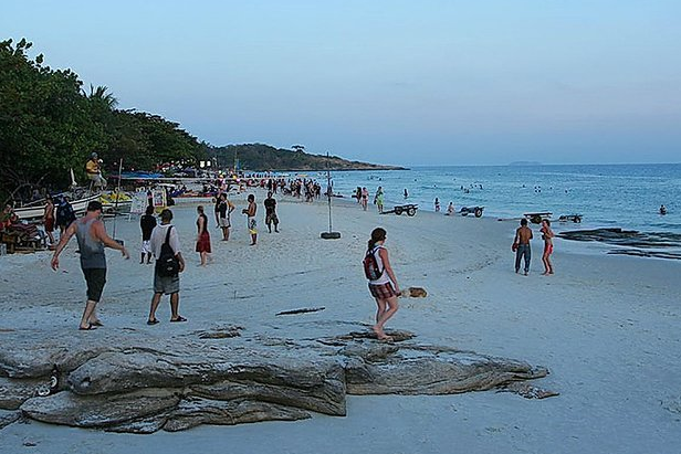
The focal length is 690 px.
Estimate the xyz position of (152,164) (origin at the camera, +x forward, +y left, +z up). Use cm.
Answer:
(6362, 1732, 579)

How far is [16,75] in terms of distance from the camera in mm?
23929

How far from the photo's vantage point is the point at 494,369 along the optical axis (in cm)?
735

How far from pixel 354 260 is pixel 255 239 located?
13.6ft

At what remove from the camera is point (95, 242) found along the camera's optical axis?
27.2 ft

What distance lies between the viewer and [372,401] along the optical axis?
6.60 meters

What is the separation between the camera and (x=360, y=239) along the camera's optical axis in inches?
903

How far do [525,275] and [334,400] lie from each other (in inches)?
462

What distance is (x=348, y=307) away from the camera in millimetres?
11445

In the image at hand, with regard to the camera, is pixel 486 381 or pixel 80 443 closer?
pixel 80 443

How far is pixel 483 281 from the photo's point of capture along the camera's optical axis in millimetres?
15630

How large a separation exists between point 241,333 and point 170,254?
71.6 inches

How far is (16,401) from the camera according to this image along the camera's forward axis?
578 centimetres

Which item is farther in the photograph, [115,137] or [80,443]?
[115,137]

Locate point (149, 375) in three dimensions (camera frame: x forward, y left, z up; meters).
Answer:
(5.81, 1.60, -1.24)

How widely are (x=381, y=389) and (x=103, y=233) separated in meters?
3.88

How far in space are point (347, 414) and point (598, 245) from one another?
23115 mm

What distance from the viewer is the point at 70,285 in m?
13.2

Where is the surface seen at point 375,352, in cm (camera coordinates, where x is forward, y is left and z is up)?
(728, -37, -132)

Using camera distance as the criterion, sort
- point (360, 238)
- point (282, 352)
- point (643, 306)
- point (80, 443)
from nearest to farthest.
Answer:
point (80, 443), point (282, 352), point (643, 306), point (360, 238)

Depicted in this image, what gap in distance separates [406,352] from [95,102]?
52.1 m

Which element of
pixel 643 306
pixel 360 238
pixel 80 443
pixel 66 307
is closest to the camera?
pixel 80 443
